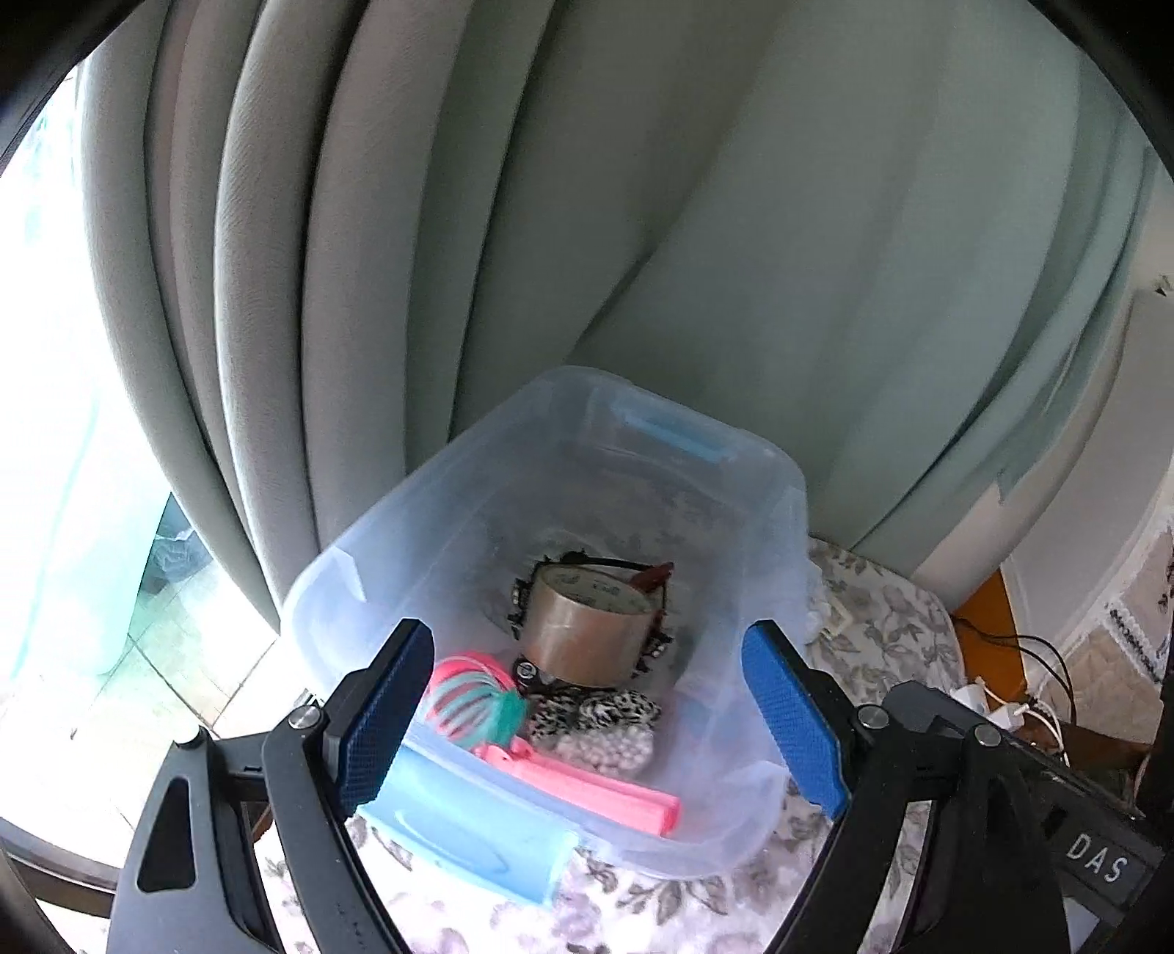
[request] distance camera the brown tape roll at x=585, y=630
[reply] 27.7 centimetres
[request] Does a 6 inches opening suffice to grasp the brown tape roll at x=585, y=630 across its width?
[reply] yep
